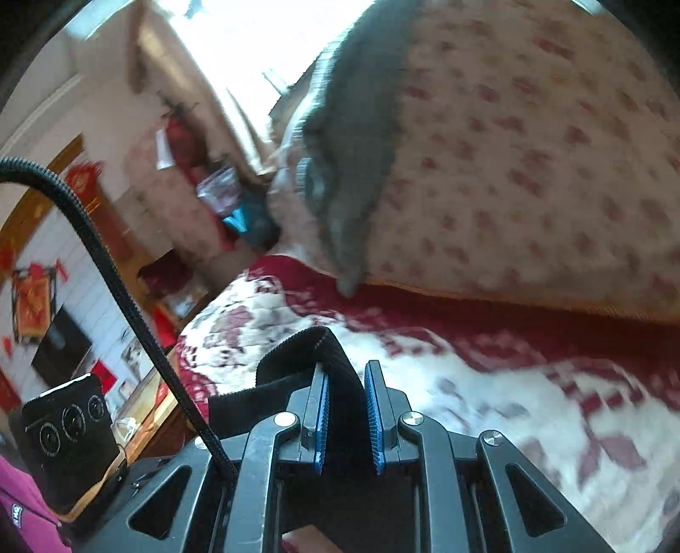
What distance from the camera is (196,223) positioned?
143.7cm

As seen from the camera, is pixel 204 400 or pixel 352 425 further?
pixel 204 400

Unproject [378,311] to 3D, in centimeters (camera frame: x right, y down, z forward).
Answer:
(6.9, 1.7, 49.2)

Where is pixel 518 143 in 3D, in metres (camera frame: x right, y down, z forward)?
(0.240, -0.216, 0.247)

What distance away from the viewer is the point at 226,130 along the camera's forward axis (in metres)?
0.875

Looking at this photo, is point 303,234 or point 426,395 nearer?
point 426,395

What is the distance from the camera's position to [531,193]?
0.833ft

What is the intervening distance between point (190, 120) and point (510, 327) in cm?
159.5

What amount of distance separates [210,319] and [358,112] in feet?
2.310

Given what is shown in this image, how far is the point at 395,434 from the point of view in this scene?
7.2 centimetres

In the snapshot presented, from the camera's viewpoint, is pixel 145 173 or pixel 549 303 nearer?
pixel 549 303

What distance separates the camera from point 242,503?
42 mm

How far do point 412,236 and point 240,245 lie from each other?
99.3 cm

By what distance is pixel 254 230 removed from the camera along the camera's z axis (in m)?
1.134

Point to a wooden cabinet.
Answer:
(140,403)

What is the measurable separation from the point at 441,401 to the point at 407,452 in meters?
0.223

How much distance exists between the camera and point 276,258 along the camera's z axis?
827mm

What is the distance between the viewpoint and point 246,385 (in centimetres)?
52.4
